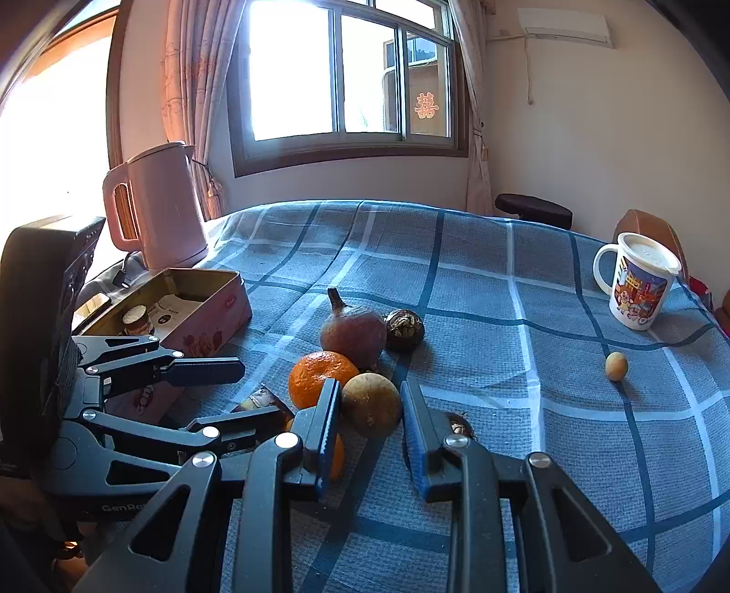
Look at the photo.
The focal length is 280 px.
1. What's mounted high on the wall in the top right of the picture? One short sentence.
It's a white wall-mounted air conditioner.
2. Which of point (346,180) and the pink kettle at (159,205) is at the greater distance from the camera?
point (346,180)
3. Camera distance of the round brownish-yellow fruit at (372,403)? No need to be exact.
107 mm
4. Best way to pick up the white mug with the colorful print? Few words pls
By its handle, keeping it upright
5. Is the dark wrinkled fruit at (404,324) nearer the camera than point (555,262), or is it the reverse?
the dark wrinkled fruit at (404,324)
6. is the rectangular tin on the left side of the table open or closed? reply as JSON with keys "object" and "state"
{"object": "rectangular tin", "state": "open"}
